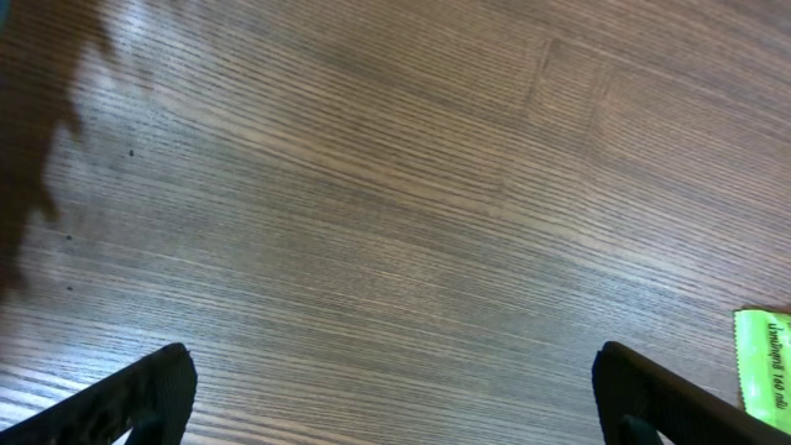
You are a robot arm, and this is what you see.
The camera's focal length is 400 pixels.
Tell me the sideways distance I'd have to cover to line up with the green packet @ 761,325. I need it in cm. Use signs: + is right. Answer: 20.7
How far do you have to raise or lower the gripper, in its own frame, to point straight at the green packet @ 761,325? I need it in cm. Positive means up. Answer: -7.8
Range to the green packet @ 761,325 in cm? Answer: 22.4
